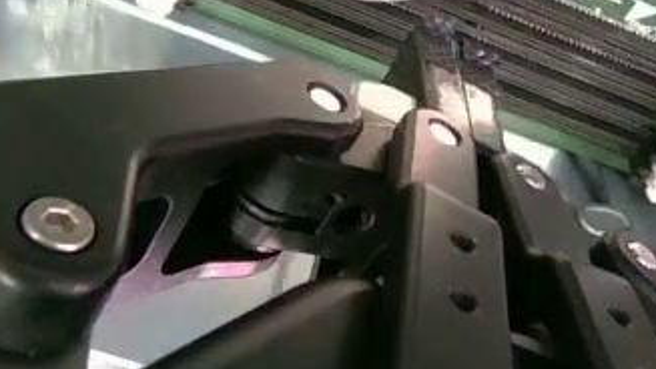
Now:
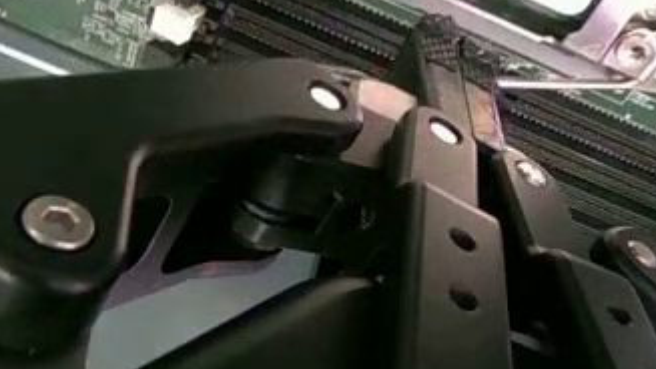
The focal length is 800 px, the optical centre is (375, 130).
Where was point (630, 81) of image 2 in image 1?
out of view
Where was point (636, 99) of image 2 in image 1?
out of view
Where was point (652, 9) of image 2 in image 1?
out of view
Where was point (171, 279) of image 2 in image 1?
on the gripper
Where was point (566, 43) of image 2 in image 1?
out of view
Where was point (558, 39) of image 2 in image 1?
out of view
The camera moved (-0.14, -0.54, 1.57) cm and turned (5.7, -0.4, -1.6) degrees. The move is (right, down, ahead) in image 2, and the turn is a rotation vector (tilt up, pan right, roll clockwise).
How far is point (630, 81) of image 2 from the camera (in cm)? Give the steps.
In image 1: out of view, so can't triangulate
Depth by eye ≈ 17.9 cm
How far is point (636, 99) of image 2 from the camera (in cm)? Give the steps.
In image 1: out of view, so can't triangulate
Depth by eye ≈ 18.6 cm
